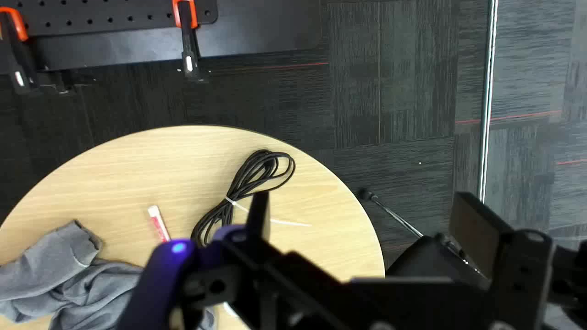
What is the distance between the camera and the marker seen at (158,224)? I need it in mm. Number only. 718
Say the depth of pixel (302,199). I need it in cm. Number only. 78.5
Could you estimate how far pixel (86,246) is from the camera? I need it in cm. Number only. 67.0
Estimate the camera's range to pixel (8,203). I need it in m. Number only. 1.347
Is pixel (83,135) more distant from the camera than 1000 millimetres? Yes
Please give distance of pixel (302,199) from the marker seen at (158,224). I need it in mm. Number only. 318
